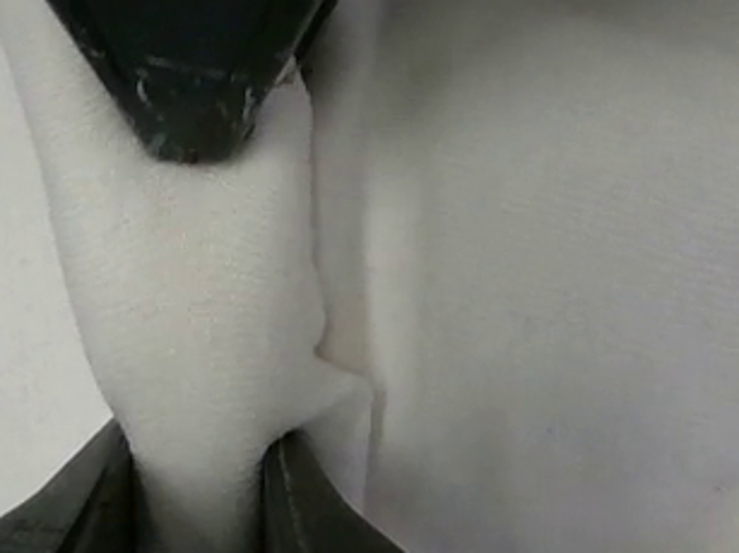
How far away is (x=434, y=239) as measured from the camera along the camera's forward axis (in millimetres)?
139

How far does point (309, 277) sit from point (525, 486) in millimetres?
47

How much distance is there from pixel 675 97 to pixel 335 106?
0.144 feet

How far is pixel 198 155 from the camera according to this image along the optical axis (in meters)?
0.12

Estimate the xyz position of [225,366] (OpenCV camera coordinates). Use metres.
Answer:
(-0.019, 0.012, 0.125)

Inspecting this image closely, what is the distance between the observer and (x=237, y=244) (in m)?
0.12

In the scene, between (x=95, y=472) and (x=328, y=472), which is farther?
(x=328, y=472)

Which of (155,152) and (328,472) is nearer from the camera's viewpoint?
(155,152)

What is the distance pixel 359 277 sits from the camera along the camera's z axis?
0.470 ft

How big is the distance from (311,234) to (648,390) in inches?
2.01

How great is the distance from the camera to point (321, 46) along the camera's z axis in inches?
5.25

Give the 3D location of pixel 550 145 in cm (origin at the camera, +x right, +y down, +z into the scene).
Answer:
(2.4, -1.7, 13.1)

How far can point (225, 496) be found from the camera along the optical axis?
132 millimetres

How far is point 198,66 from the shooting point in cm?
10.4

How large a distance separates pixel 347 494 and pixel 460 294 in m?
0.04

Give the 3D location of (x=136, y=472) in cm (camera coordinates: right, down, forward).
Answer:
(-3.3, 2.7, 12.8)

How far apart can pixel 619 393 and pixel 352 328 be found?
0.129 ft

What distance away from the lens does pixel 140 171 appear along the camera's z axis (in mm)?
118

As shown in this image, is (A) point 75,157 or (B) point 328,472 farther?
(B) point 328,472

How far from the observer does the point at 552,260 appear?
135 mm
